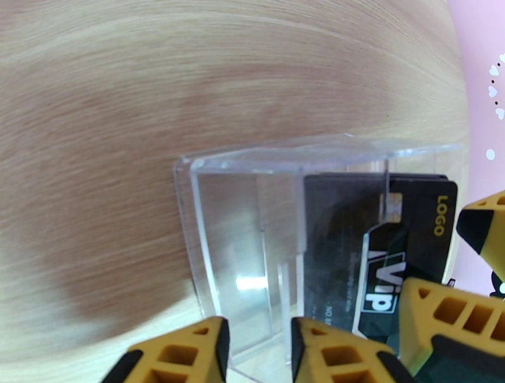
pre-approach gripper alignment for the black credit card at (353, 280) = right 0.038 m and up 0.009 m
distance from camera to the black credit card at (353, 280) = 0.099 m
